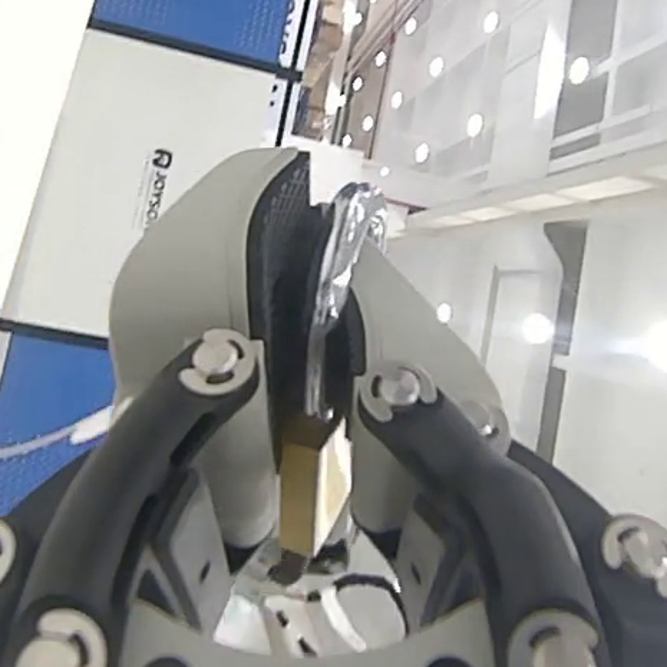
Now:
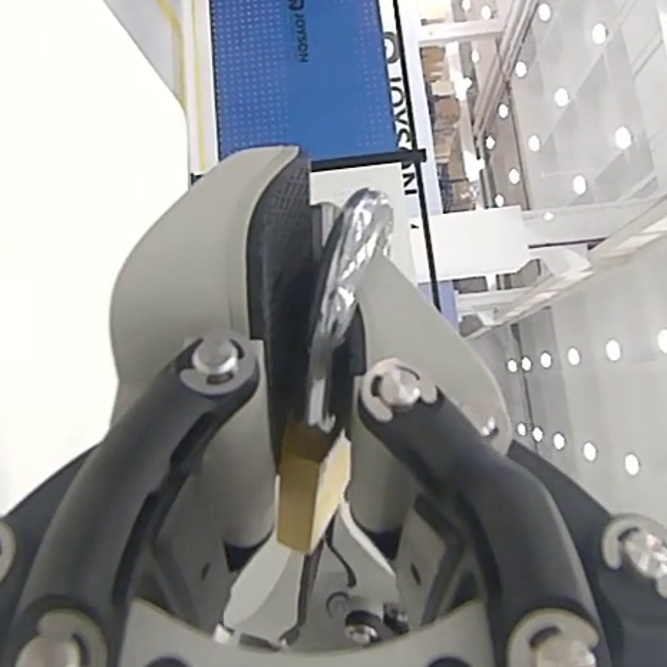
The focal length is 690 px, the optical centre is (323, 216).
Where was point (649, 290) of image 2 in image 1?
[445, 266]
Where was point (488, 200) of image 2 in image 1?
[336, 136]
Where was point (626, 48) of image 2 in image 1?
[508, 44]
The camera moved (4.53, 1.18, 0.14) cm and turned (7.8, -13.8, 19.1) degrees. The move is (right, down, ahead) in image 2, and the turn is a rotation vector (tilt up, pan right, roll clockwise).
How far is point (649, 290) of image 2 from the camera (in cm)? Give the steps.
In image 1: (445, 266)
Lens distortion: small
With the camera's turn undone = (445, 266) rotated by (-7.8, 13.8, -19.1) degrees = (656, 292)
Parallax in x = 656 − 649 = 7 px, too small to triangulate
Estimated depth ≈ 755.1 cm
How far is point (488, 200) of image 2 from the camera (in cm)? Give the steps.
In image 1: (336, 136)
Lens distortion: small
With the camera's turn undone = (336, 136) rotated by (-7.8, 13.8, -19.1) degrees = (490, 200)
Parallax in x = 490 − 488 = 2 px, too small to triangulate
Estimated depth ≈ 796.5 cm
